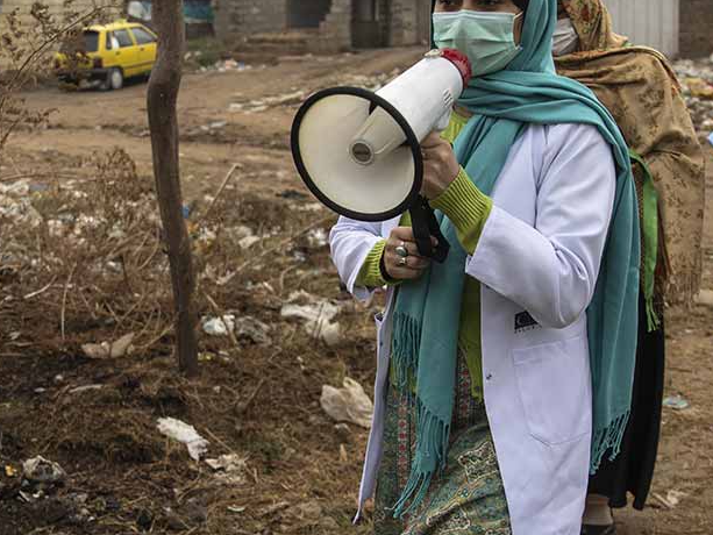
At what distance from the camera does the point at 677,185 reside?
3594 mm

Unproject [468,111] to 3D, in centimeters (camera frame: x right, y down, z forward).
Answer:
(21, -29, 221)

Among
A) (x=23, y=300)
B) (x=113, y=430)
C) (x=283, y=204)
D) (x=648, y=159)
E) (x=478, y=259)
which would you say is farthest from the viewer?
(x=283, y=204)

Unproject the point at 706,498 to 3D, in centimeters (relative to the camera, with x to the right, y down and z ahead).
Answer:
(128, 85, 429)

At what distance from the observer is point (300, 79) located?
21.1 metres

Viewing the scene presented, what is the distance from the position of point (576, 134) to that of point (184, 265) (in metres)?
2.89

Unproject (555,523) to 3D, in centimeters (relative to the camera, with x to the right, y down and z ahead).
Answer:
(35, 45, 204)

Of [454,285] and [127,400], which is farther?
[127,400]

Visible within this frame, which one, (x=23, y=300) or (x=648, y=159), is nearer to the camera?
(x=648, y=159)

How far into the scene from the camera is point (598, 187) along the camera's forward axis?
207 centimetres

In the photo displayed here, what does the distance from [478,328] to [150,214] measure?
14.1 ft

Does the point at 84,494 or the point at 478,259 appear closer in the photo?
the point at 478,259

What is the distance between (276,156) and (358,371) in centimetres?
792

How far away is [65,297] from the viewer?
17.4 feet

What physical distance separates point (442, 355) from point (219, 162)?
10.6m

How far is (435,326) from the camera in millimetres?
2106

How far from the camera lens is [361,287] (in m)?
2.24

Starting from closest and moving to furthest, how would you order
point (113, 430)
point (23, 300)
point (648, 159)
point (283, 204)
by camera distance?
point (648, 159) < point (113, 430) < point (23, 300) < point (283, 204)

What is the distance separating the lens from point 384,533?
7.62ft

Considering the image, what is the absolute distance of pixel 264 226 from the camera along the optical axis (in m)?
7.94

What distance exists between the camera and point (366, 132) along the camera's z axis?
6.04ft

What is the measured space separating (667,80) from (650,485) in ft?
4.52

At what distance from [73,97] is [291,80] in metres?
3.98
